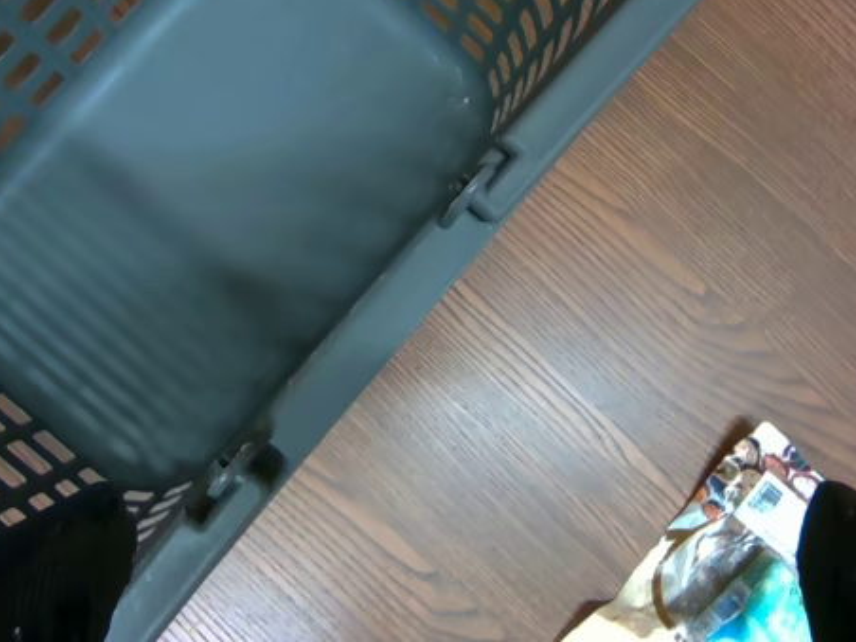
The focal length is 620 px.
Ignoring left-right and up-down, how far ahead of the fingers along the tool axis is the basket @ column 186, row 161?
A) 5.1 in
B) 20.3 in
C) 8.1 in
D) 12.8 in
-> D) 12.8 in
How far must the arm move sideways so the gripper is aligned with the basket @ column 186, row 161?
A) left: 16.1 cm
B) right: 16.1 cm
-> A) left: 16.1 cm
